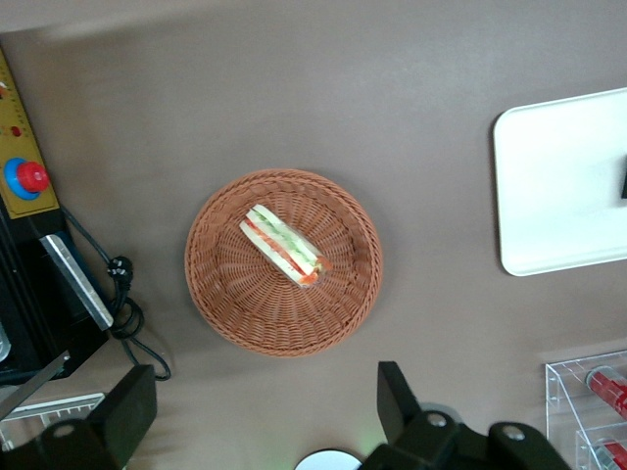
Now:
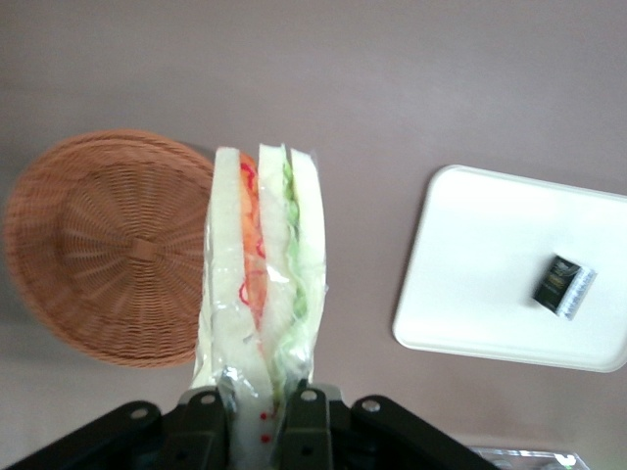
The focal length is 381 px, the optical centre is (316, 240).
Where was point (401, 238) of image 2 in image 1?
[483, 185]
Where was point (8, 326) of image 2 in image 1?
[200, 354]
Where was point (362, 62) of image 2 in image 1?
[405, 57]
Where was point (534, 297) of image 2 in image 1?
[622, 196]
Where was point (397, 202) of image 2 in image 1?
[469, 157]
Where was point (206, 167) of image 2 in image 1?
[316, 179]
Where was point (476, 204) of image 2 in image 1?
[539, 134]
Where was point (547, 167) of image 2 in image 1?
[593, 81]
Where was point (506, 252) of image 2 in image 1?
[581, 165]
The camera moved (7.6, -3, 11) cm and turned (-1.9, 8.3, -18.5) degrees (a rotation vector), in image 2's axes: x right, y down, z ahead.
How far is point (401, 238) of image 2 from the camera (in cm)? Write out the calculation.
Match in image 1: (483, 185)
Lens distortion: small
Without the rotation = (483, 185) rotated by (1.9, -8.3, 18.5) degrees = (432, 220)
Parallax in x = 432 − 401 = 31 px
Pixels from centre = 432 − 316 = 116 px
Depth = (focal length × move right − pixels from centre × move ahead) / parallax = (381 × 7.6 − 116 × 11) / 31 = (2895.6 − 1276) / 31 = 1619.6 / 31 = 52.2 cm
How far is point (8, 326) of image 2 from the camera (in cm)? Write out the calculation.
Match in image 1: (200, 354)
Lens distortion: small
Without the rotation = (200, 354) rotated by (1.9, -8.3, 18.5) degrees = (108, 293)
Parallax in x = 108 − 8 = 100 px
Pixels from centre = 108 − 316 = -208 px
Depth = (focal length × move right − pixels from centre × move ahead) / parallax = (381 × 7.6 − (-208) × 11) / 100 = (2895.6 − (-2288)) / 100 = 5183.6 / 100 = 51.8 cm
